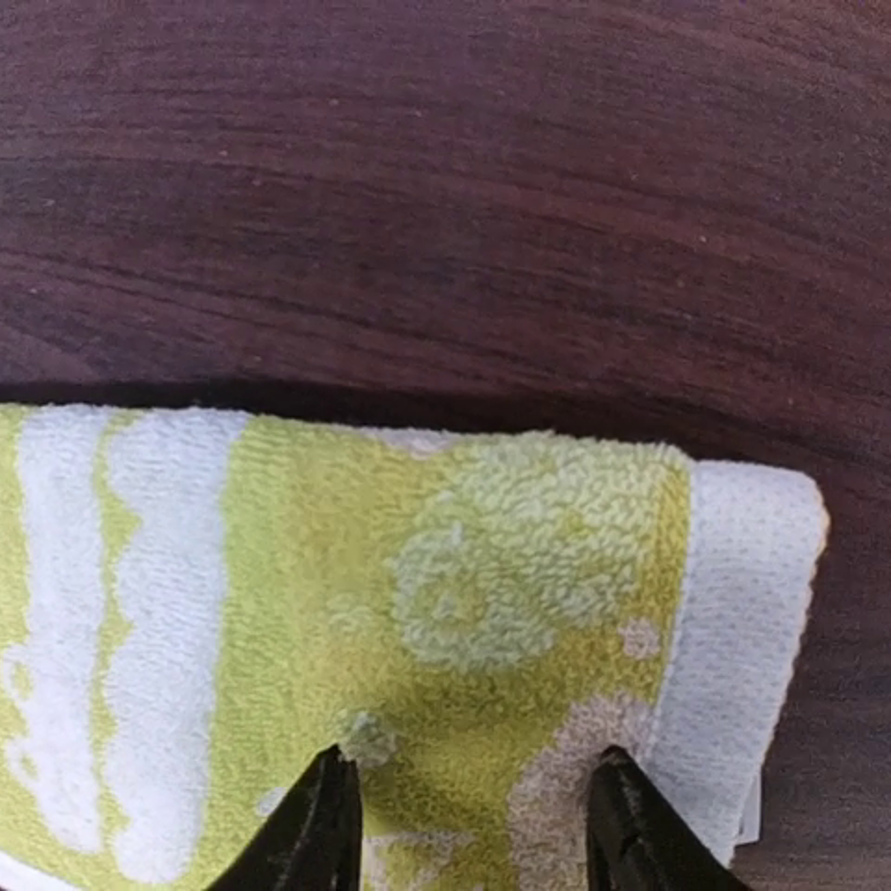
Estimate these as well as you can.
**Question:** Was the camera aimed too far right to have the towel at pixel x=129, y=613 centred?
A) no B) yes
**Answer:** B

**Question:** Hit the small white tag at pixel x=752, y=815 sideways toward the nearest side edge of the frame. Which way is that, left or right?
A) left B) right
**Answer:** B

